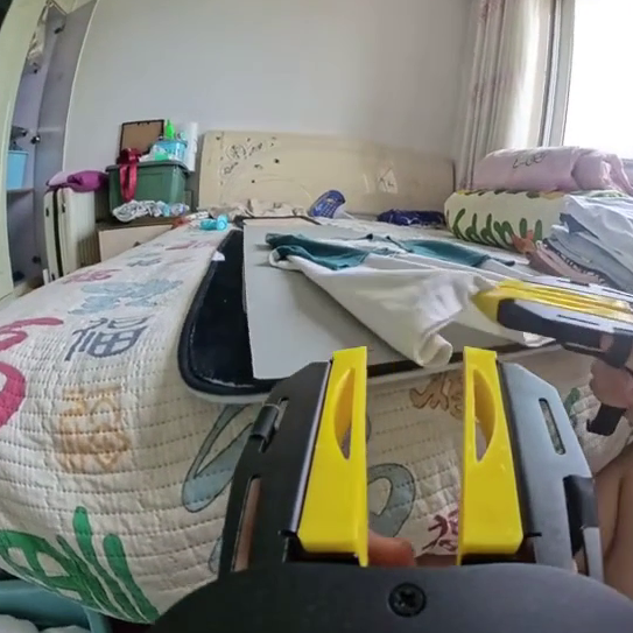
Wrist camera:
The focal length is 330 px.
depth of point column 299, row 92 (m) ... 3.99
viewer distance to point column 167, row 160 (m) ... 3.48
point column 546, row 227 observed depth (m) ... 1.74
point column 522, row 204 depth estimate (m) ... 2.01
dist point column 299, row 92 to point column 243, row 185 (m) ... 1.48
